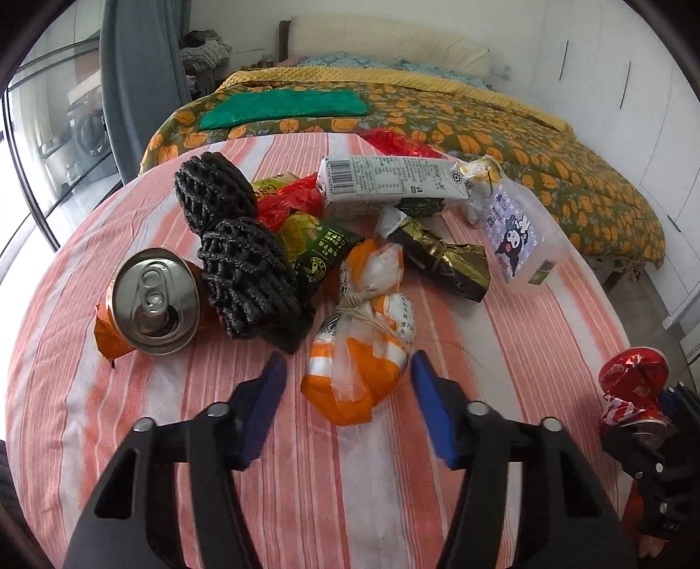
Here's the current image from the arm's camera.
Given the green wrapper seen at (x=323, y=254) and the white carton seen at (x=393, y=184), return the one farther from the camera. Format: JSON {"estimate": "white carton"}
what is distance between the orange can seen at (x=148, y=301) and the bed seen at (x=525, y=145)
Use centimeters. Format: JSON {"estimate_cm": 74.5}
How far away does the knotted orange-and-white bag seen at (x=362, y=350) sit from the point where this was shot in centimeters? Format: JSON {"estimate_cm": 11.0}
From this vantage point, how far off is the bed seen at (x=525, y=145) in centimeters? Format: JSON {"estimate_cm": 47.7}
Distance of the surface at (x=342, y=520) from the lens in centimeters? Format: JSON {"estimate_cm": 8.9}
What's the 3D distance the white carton seen at (x=393, y=184) to the dark gold wrapper seen at (x=442, y=258) in centimeters? Format: JSON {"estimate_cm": 6.7}
